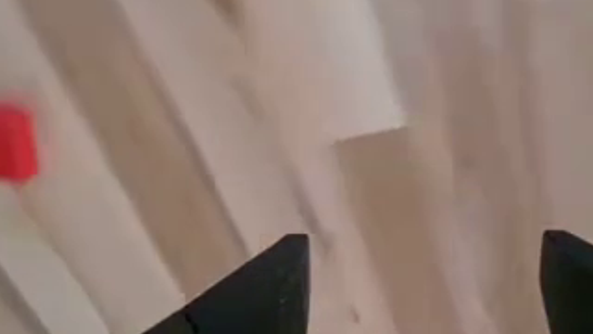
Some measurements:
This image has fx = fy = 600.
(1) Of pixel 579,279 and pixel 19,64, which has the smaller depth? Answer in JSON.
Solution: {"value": "pixel 579,279"}
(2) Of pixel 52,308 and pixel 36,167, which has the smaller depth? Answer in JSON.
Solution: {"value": "pixel 36,167"}
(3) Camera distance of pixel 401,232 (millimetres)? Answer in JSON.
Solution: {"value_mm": 266}
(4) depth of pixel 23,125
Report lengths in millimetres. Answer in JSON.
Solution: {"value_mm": 271}
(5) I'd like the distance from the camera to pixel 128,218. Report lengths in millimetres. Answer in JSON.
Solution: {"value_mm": 291}
